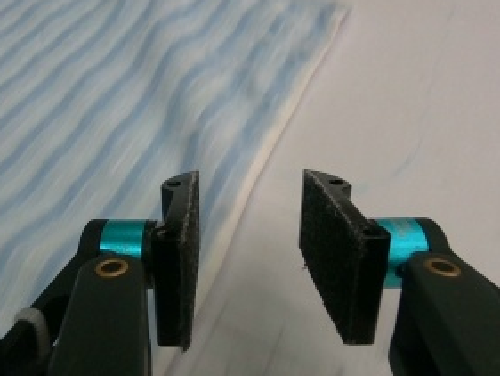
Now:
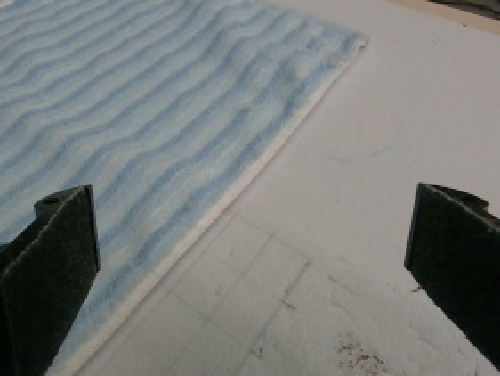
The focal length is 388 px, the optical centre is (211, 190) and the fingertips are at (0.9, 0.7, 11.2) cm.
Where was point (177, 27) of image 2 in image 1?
[99, 28]
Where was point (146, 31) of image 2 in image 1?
[61, 38]
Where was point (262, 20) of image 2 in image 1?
[209, 1]
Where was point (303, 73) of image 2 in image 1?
[266, 79]
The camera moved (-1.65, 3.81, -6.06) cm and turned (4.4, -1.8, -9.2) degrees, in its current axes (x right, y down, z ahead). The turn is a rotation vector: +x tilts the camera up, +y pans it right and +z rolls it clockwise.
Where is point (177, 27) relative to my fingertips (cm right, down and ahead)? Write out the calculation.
Match in image 1: (99, 28)
Lens distortion: small
Without the rotation = (99, 28) rotated by (-4.4, 1.8, 9.2) degrees = (139, 49)
Parallax in x = 139 - 177 = -38 px
Pixels from centre = 139 - 211 = -72 px
Depth = (focal length · move right - pixels from centre · move ahead) / parallax = (388 · (-1.65) - (-72) · (-6.06)) / (-38) = (-640.2 - 436.32) / (-38) = -1076.52 / (-38) = 28.3 cm
Right of the camera = (x - centre x) · depth / focal length = (177 - 211) · 28.3 / 388 = -2.5 cm
Down from the camera = (y - centre y) · depth / focal length = (27 - 190) · 28.3 / 388 = -11.9 cm
From the fingertips = (right, down, depth) - fingertips = (-2.5, -11.9, 28.3) - (0.9, 0.7, 11.2) = (-3.4, -12.6, 17.1) cm
Between the fingers? no
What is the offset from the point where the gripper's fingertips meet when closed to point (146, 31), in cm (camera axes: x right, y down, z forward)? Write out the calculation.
Match in image 1: (61, 38)
Lens distortion: small
Without the rotation = (61, 38) rotated by (-4.4, 1.8, 9.2) degrees = (102, 53)
Parallax in x = 102 - 146 = -44 px
Pixels from centre = 102 - 211 = -109 px
Depth = (focal length · move right - pixels from centre · move ahead) / parallax = (388 · (-1.65) - (-109) · (-6.06)) / (-44) = (-640.2 - 660.54) / (-44) = -1300.74 / (-44) = 29.6 cm
Right of the camera = (x - centre x) · depth / focal length = (146 - 211) · 29.6 / 388 = -5.0 cm
Down from the camera = (y - centre y) · depth / focal length = (31 - 190) · 29.6 / 388 = -12.1 cm
From the fingertips = (right, down, depth) - fingertips = (-5.0, -12.1, 29.6) - (0.9, 0.7, 11.2) = (-5.9, -12.8, 18.4) cm
Between the fingers? no
